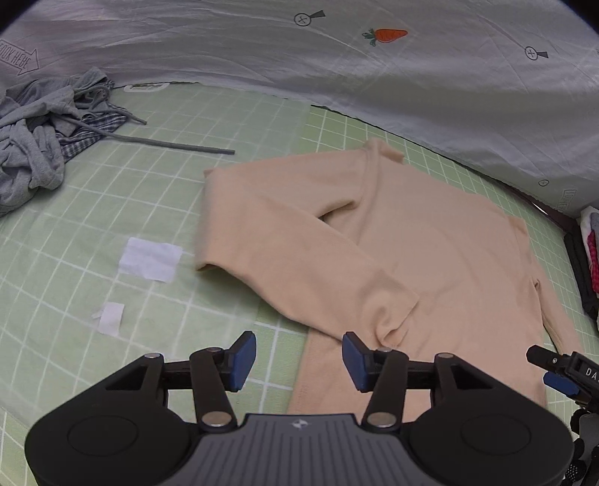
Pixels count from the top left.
Which has more distance from the camera: the surface at (455, 267) or the surface at (274, 347)?
=> surface at (455, 267)
Give me the depth of the surface at (319, 35). I need it in cm. Digits only.
=> 34.7
depth from camera for the surface at (90, 211)
I need it in cm. Digits only.
=> 23.8
